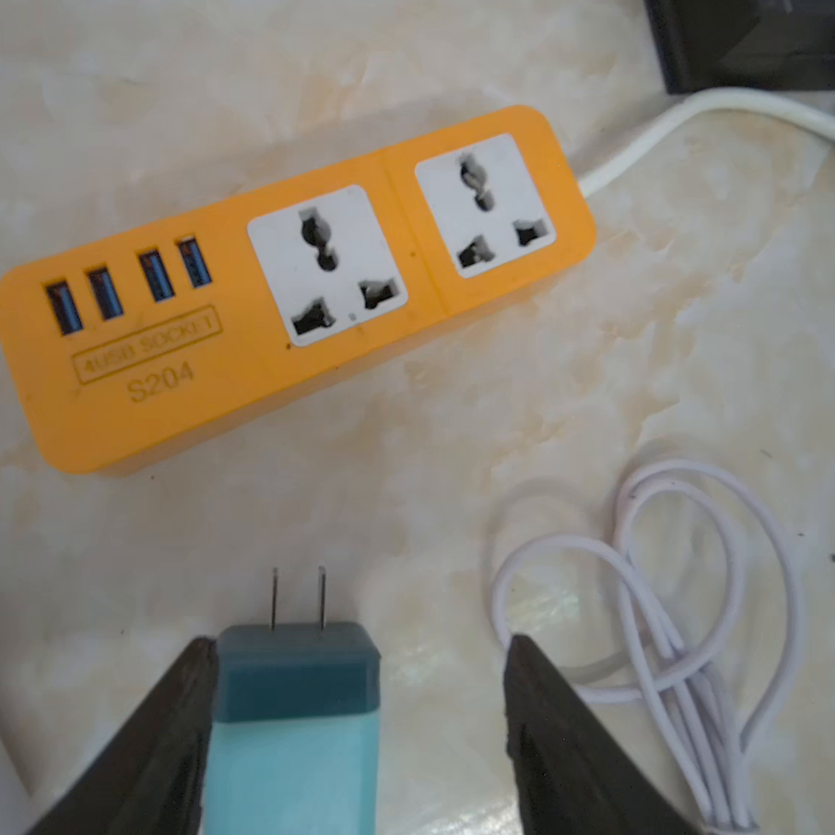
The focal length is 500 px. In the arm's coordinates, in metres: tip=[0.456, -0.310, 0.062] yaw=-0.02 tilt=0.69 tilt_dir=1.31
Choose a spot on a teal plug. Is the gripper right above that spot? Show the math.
Teal plug: at (295, 712)
Where the gripper would land: (337, 620)
Offset right in the image ≈ -0.012 m
Offset up in the image ≈ -0.014 m
Image right, in the arm's axes = (cos(yaw), sin(yaw)) = (cos(-0.02), sin(-0.02)) = (1.000, -0.020)
Image up, in the arm's axes = (-sin(yaw), cos(yaw)) = (0.020, 1.000)
Move = offset right × image right + offset up × image up = -0.012 × (1.000, -0.020) + (-0.014) × (0.020, 1.000) = (-0.012, -0.014) m
Target = tip + move = (0.456, -0.310) + (-0.012, -0.014) = (0.444, -0.324) m
Length of the move = √((-0.012)² + (-0.014)²) = 0.018 m
Lined up (within 0.02 m)? 0.018 < 0.02, so yes
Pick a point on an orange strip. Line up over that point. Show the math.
Orange strip: at (277, 286)
Where the gripper would land: (337, 620)
Offset right in the image ≈ -0.020 m
Offset up in the image ≈ 0.078 m
Image right, in the arm's axes = (cos(yaw), sin(yaw)) = (cos(-0.02), sin(-0.02)) = (1.000, -0.020)
Image up, in the arm's axes = (-sin(yaw), cos(yaw)) = (0.020, 1.000)
Move = offset right × image right + offset up × image up = -0.020 × (1.000, -0.020) + 0.078 × (0.020, 1.000) = (-0.018, 0.078) m
Target = tip + move = (0.456, -0.310) + (-0.018, 0.078) = (0.438, -0.232) m
Length of the move = √((-0.018)² + 0.078²) = 0.080 m
Lined up to begin with (within 0.02 m)? 0.080 ≥ 0.02, so no
